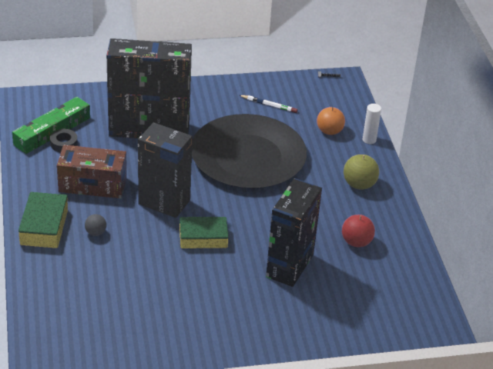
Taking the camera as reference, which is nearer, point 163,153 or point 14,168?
point 163,153

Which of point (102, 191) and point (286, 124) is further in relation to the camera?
point (286, 124)

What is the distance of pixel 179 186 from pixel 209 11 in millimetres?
2183

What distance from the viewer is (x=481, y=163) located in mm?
2485

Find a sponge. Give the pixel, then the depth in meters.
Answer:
(43, 220), 2.309 meters

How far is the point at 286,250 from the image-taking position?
221.4cm

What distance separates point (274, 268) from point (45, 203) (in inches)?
18.58

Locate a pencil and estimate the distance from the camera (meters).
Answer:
(270,104), 2.683 meters

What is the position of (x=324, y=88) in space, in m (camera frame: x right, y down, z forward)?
(0.180, -0.223, 2.753)

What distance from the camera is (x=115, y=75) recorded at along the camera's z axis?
2469mm

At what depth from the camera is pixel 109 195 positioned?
2424 mm

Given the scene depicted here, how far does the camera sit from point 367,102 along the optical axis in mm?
2720

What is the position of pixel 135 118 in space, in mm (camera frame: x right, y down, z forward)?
(-235, -140, 2541)

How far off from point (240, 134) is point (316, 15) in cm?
216.7

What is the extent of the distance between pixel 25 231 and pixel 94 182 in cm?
19.2

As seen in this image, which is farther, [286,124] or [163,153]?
[286,124]

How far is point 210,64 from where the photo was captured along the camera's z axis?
4.39 metres

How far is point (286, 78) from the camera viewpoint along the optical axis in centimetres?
277.4

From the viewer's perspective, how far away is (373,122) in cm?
256.6
